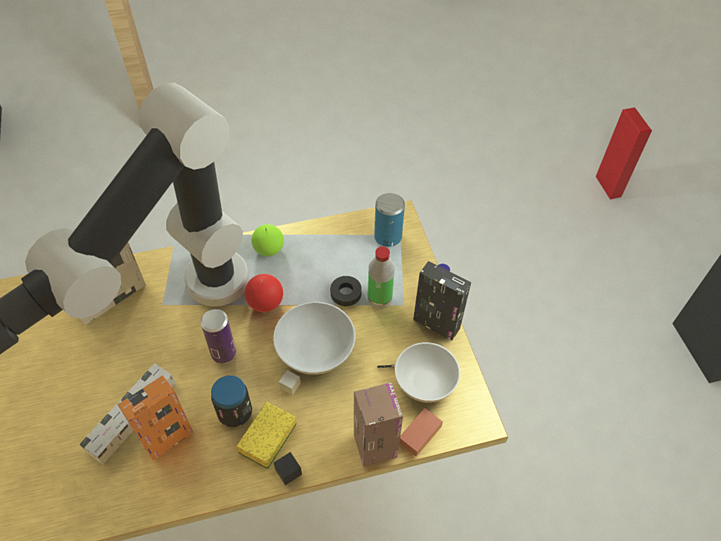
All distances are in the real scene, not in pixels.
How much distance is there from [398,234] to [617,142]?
3.940ft

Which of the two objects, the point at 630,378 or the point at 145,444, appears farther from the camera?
the point at 630,378

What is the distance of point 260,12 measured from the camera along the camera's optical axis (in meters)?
3.217

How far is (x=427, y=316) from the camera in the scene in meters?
1.483

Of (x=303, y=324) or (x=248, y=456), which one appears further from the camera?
(x=303, y=324)

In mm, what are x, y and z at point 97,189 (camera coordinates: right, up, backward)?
(-963, 298, -2562)

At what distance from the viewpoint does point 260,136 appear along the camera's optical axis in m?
2.734

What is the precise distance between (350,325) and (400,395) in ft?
0.579

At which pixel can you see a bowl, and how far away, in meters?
(314, 337), 1.492 meters

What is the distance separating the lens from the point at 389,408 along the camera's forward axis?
3.930 ft

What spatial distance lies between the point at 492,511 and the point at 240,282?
3.107 feet

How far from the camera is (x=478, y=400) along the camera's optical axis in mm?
1414

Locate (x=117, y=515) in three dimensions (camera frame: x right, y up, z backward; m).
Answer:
(-0.442, -0.445, -1.272)

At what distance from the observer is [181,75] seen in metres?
2.945

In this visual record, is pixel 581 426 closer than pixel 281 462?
No

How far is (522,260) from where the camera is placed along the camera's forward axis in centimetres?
238.8

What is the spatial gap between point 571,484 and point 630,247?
2.967 ft

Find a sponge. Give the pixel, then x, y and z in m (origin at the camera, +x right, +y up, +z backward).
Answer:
(266, 434), at (-0.179, -0.313, -1.333)

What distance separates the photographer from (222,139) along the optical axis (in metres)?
1.224
